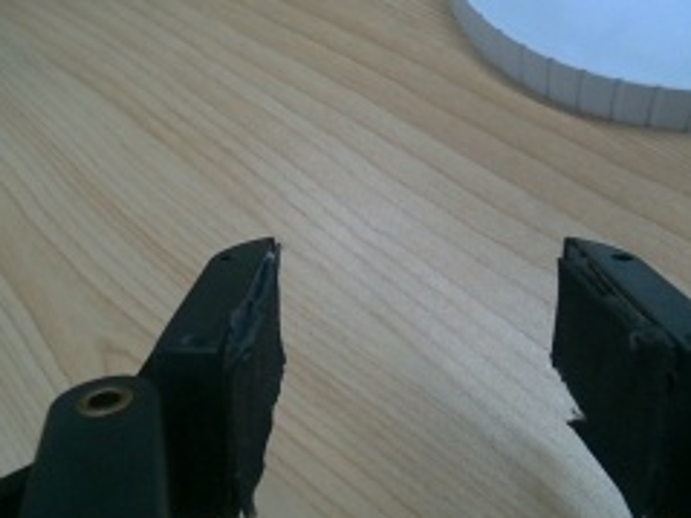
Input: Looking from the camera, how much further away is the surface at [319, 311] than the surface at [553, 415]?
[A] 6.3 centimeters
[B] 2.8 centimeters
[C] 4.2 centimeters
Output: [B]
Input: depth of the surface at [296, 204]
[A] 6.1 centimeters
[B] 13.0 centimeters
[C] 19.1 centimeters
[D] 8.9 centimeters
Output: [C]
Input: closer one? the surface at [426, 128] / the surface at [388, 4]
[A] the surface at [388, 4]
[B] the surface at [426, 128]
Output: [B]
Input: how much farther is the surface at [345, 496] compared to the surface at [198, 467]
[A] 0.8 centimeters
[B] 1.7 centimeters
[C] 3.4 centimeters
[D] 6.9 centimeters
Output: [D]
